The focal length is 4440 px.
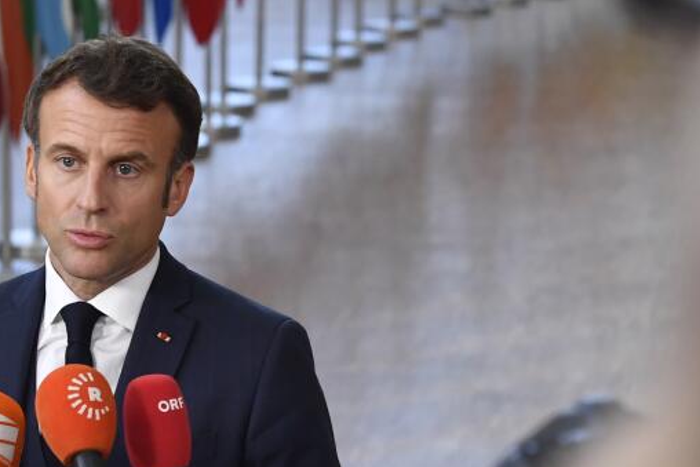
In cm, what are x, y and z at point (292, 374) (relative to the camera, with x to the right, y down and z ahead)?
(-8, 19, 597)

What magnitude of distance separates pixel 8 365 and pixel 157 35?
12424 mm

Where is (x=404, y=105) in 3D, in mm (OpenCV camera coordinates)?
(291, -684, 23682)

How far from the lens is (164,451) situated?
177 inches

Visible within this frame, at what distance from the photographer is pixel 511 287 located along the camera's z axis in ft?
56.3

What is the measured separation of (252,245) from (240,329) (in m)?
12.1

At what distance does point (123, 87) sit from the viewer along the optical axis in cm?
622

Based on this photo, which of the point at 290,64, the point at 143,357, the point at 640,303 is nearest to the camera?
the point at 143,357

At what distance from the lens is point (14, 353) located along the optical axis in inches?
231

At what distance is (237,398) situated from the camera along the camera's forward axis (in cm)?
589

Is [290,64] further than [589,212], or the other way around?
[290,64]

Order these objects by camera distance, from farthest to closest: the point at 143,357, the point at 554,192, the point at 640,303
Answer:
the point at 554,192, the point at 640,303, the point at 143,357

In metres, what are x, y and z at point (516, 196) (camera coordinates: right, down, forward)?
(0.75, -0.17, 19.95)

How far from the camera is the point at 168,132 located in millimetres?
6320

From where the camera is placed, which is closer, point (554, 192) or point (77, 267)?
point (77, 267)

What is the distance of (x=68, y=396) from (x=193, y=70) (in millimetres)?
20562

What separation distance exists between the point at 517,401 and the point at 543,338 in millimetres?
1384

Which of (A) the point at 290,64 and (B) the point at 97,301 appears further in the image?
(A) the point at 290,64

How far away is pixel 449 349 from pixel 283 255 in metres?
2.28

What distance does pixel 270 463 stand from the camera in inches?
230

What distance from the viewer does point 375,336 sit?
1596cm

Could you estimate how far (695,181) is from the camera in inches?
26.5

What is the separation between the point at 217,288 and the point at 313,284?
11.0 m
